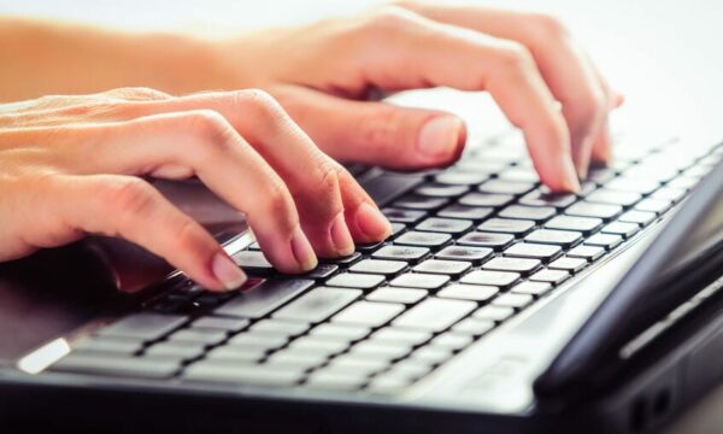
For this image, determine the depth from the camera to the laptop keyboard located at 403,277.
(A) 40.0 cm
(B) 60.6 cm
B
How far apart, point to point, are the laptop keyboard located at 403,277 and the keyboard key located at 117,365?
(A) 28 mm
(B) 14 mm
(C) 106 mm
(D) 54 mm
C
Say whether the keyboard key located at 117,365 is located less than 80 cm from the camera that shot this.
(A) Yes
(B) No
A
